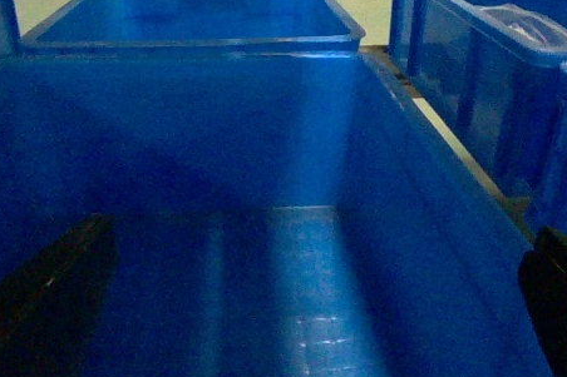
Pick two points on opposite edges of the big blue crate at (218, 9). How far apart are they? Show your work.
Actual span ≈ 32.7 cm
Endpoints: (57, 12), (341, 8)
Span in pixels = √((341 - 57)² + (12 - 8)²) = 284 px
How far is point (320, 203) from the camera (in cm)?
50.1
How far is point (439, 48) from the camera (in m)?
0.699
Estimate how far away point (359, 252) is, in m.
0.442
